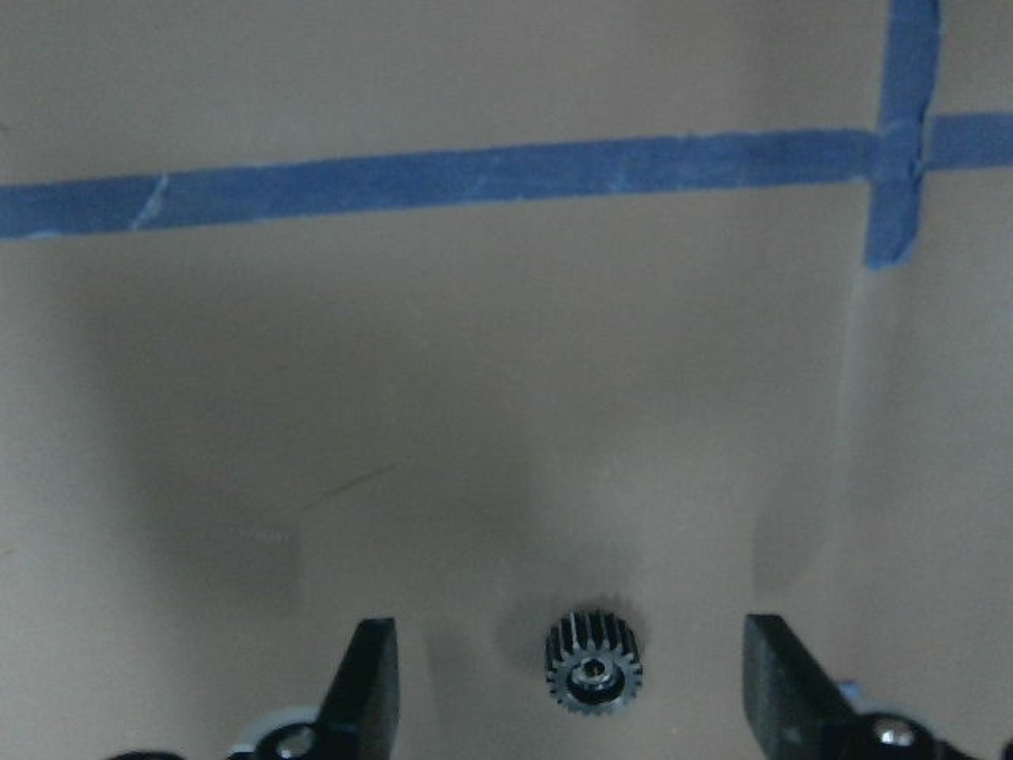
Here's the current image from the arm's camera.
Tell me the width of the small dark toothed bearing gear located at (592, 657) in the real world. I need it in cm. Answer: 2.1 cm
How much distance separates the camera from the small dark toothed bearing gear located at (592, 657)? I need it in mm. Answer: 166 mm
